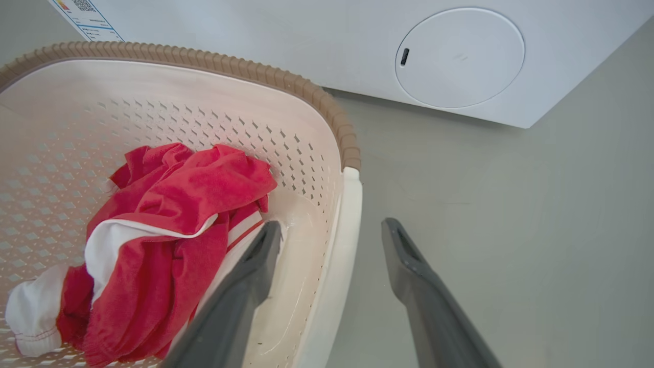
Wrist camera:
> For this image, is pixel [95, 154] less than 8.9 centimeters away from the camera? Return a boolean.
False
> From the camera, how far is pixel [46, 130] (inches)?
It's roughly 7.2 inches from the lens.
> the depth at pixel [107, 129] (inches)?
Close to 8.2 inches.
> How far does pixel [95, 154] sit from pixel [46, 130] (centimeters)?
About 3.7 centimeters, straight-line.
